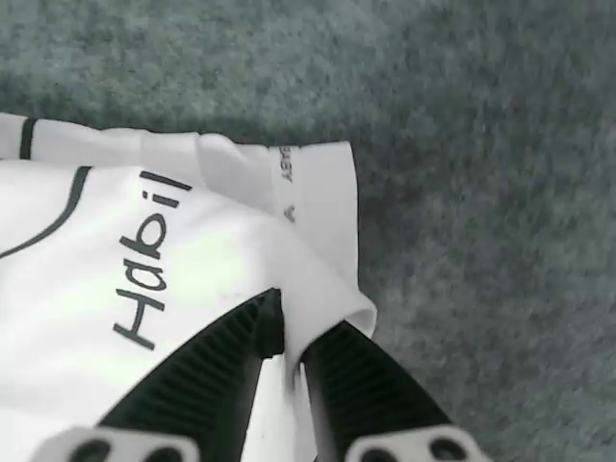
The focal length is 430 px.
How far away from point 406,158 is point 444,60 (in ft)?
0.120

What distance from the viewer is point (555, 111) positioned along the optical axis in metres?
0.161

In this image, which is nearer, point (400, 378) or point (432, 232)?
point (400, 378)

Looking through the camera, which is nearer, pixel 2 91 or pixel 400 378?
pixel 400 378

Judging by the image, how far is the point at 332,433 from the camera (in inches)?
3.21

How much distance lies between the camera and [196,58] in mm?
155

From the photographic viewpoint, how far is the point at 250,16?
152 mm

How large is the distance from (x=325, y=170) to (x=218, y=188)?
0.037m

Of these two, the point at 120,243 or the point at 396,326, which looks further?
the point at 396,326

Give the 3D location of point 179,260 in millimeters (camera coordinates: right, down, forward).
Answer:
(-45, 9, 141)

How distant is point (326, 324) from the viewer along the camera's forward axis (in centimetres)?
11.7

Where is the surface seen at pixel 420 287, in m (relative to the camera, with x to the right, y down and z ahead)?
(0.042, 0.023, 0.175)

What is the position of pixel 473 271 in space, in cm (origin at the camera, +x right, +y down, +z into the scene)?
(6.2, 1.6, 17.4)

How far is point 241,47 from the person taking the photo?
155mm

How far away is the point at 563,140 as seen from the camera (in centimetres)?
16.3

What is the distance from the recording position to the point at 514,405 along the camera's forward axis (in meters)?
0.188

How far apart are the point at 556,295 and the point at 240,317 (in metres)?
0.133

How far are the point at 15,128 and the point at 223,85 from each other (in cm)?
7.5

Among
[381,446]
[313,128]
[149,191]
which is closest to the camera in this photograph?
[381,446]

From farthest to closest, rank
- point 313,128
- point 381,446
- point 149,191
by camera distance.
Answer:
point 313,128
point 149,191
point 381,446

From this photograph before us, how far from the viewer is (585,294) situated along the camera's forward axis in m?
0.177

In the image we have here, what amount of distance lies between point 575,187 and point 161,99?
6.27 inches

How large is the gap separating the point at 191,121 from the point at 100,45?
1.57 inches
